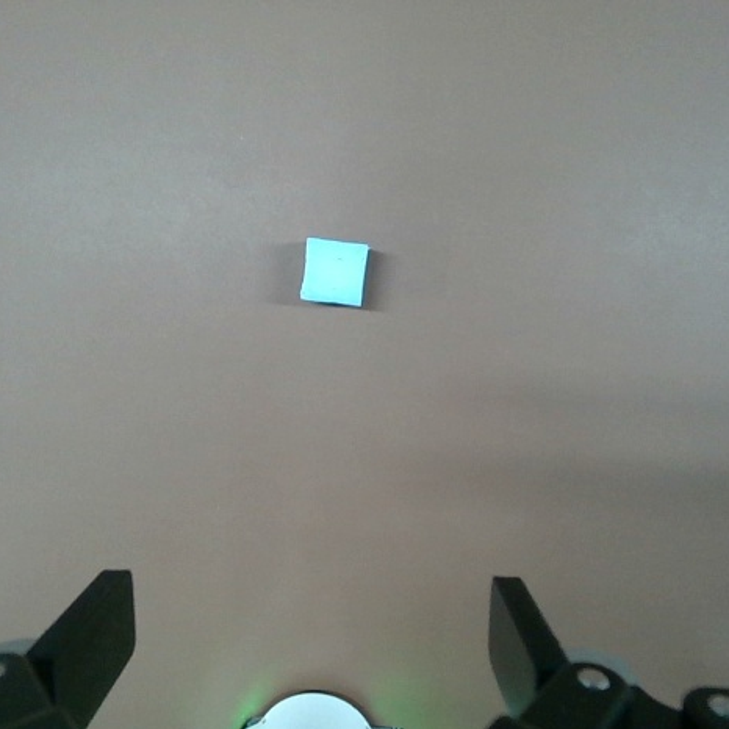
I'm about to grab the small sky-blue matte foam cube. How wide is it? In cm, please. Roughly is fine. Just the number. 6
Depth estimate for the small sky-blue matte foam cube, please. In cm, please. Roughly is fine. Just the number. 59
